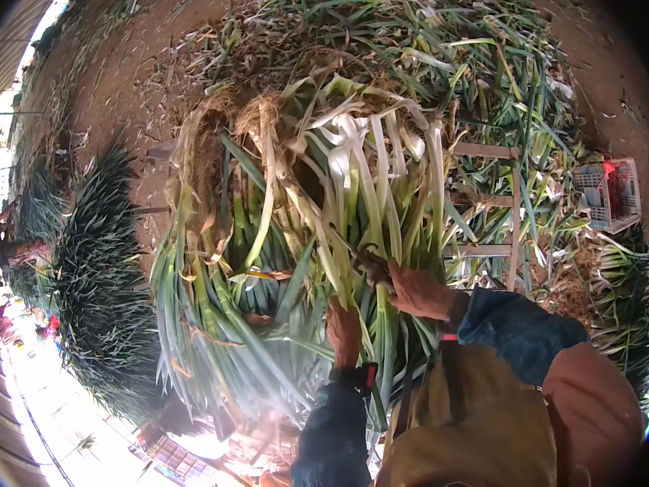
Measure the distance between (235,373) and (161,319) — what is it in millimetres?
243

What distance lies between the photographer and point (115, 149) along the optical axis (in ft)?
4.224

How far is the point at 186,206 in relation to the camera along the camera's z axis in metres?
0.518

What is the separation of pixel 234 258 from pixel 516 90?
1.283 metres

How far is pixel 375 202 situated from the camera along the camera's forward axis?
571 millimetres

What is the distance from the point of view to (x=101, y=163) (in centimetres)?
134.1

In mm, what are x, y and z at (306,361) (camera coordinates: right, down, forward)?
(-49, 346, 673)

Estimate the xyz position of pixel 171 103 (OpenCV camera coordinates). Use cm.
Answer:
(-94.5, -88.9, 116.7)

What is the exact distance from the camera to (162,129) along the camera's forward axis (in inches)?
47.42

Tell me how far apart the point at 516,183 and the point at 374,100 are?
0.554 m

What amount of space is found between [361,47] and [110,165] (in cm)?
187.6

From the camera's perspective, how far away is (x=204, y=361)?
549 mm

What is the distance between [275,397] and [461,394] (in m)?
0.510

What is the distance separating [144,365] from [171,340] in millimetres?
1159

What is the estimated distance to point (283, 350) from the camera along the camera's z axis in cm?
64.5

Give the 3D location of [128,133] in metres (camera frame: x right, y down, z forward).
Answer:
(-1.408, -0.816, 1.261)

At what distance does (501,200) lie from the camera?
680mm

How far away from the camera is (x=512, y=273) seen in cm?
70.6

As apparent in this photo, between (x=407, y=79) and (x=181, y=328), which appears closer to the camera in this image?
(x=181, y=328)
